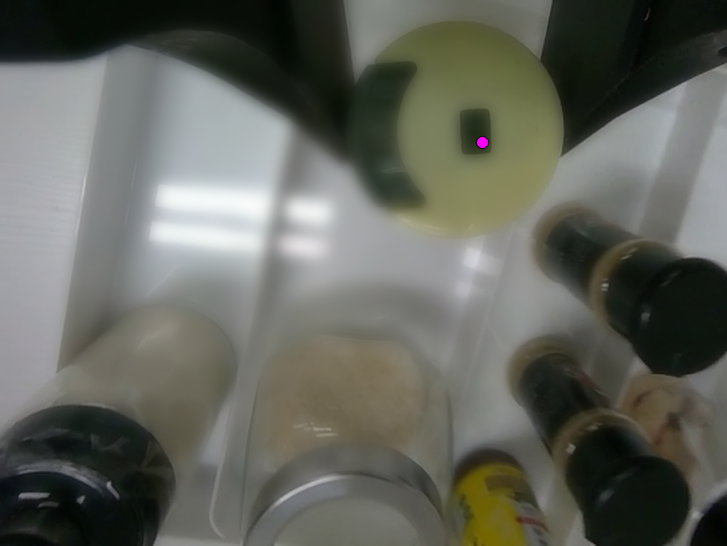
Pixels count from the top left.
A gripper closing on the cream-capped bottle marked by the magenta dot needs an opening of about 4.5 centimetres.
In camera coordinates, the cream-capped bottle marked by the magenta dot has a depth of 10.9 centimetres.
